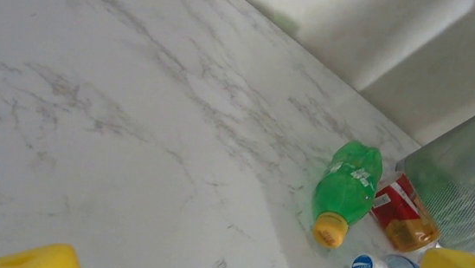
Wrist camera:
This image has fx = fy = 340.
(1) Which lateral direction should the end effector move to line up with the green plastic bottle?
A. right
B. left
Solution: A.
(2) Moving 100 mm along the pointing direction, do the gripper's fingertips undershoot the green plastic bottle?
A. No
B. Yes
Solution: B.
